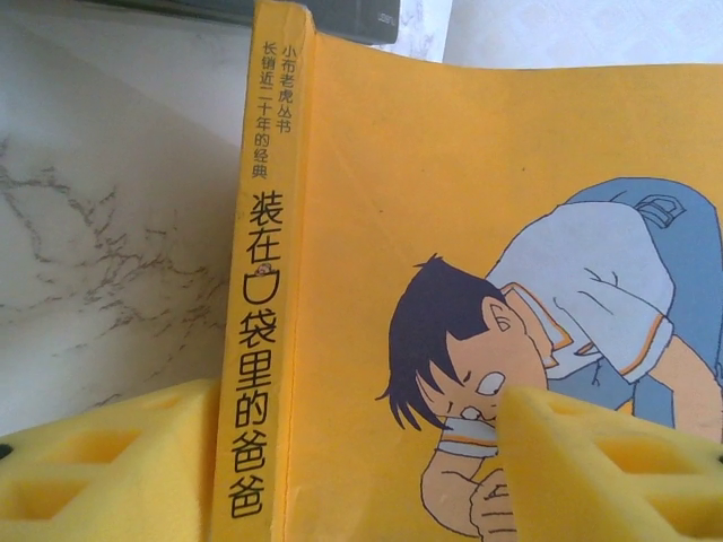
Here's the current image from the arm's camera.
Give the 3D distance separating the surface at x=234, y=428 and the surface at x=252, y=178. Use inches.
It's about 1.8 in.

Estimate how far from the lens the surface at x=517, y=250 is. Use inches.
Estimated at 4.2 in.

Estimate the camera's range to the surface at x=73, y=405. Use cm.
I'd say 11.5 cm.

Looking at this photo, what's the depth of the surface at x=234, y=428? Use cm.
Around 7.8 cm.

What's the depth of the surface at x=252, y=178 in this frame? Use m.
About 0.082 m.

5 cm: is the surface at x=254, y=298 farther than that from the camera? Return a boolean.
true

